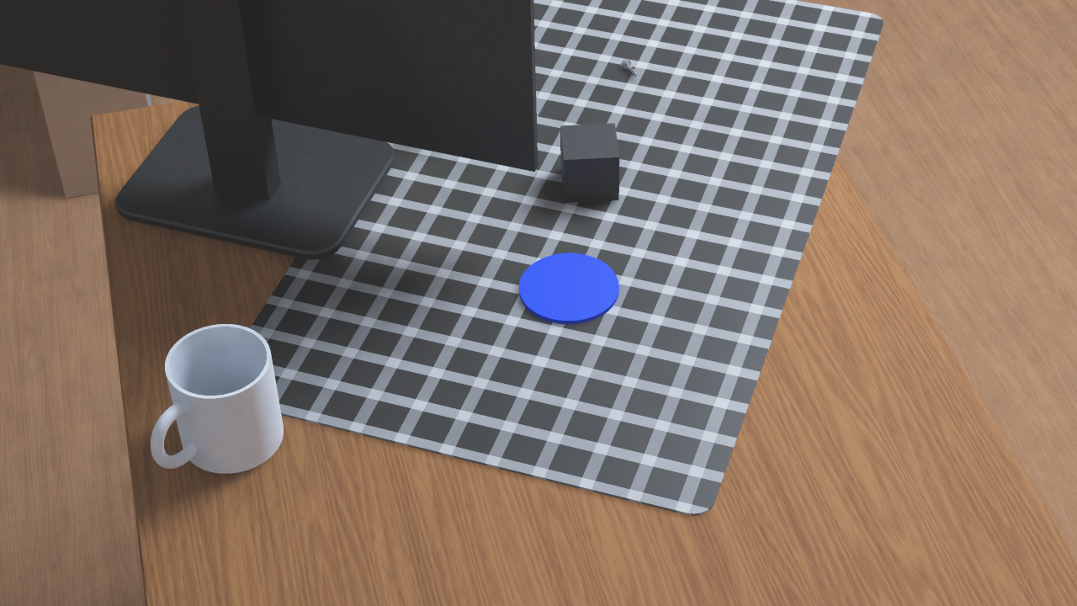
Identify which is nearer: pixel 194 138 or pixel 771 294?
pixel 771 294

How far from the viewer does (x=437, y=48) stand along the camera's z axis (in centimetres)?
148.1

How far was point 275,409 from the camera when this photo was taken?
1.40 m

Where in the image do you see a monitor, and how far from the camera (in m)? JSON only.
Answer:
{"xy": [299, 77], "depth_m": 1.553}

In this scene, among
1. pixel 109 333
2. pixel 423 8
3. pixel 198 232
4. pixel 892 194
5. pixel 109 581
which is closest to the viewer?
pixel 423 8

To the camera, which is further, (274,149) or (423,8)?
(274,149)

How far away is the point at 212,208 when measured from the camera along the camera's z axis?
5.323 feet

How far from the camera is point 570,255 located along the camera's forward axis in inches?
62.04

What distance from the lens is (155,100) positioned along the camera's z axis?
9.523 ft

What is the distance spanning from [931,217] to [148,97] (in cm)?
118.9

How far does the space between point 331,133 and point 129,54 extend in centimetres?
20.3

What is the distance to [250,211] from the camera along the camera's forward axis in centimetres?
161.8

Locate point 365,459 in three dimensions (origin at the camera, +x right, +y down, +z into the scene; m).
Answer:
(-0.135, 0.122, 1.416)

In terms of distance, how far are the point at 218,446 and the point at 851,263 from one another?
0.57 meters

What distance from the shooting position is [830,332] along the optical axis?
1.51m

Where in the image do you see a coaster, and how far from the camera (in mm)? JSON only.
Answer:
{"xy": [569, 288], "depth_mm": 1545}

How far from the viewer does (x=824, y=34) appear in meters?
1.82

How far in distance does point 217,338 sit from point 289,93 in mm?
265

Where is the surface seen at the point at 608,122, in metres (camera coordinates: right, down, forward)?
(0.067, -0.171, 1.719)
